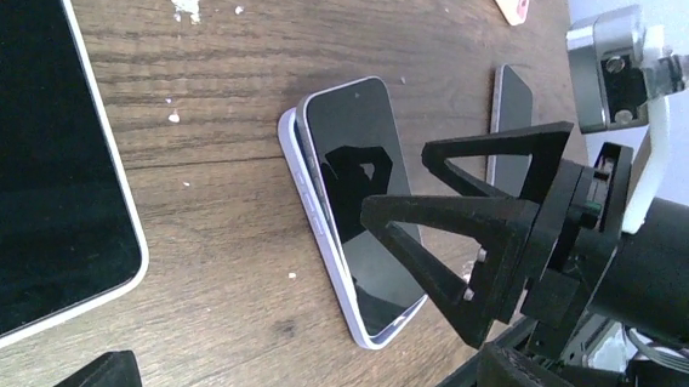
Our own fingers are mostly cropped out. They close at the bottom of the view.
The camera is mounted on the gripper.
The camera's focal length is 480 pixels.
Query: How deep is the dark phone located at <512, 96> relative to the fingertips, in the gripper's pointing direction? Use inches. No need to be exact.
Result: 15 in
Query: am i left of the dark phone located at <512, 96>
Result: yes
